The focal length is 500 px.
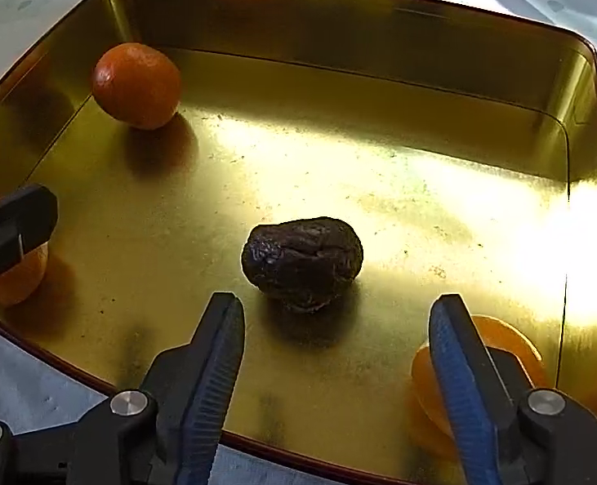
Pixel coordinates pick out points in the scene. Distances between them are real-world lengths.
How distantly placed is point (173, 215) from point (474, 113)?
0.459 ft

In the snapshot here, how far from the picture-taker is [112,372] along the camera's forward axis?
165 mm

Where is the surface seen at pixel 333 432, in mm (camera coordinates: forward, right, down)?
(150, 10, 60)

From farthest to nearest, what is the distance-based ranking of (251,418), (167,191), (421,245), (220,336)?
1. (167,191)
2. (421,245)
3. (251,418)
4. (220,336)

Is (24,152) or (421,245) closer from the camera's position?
(421,245)

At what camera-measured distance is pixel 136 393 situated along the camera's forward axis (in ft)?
0.27

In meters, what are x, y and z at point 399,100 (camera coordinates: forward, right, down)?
(0.221, 0.046, -0.065)

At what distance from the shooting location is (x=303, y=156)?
0.687 feet

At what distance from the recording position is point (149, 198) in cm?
20.5

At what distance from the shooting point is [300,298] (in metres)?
0.16

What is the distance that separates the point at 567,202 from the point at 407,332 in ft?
0.29

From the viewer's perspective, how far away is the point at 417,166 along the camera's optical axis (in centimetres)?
20.1

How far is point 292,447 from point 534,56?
0.582ft

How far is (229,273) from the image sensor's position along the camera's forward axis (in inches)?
7.21

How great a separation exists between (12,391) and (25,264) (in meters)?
0.05

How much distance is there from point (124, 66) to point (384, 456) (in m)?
0.18

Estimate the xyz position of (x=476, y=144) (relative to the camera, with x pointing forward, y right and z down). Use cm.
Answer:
(20.5, 7.7, -4.1)

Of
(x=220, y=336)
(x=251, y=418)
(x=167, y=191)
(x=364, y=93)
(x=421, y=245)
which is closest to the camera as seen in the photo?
(x=220, y=336)

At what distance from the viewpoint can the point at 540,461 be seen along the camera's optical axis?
6.7cm

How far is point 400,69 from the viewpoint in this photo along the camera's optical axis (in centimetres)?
22.0

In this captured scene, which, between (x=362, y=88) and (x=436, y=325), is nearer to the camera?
(x=436, y=325)

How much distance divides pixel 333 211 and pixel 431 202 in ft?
0.13

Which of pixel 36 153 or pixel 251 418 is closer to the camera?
pixel 251 418
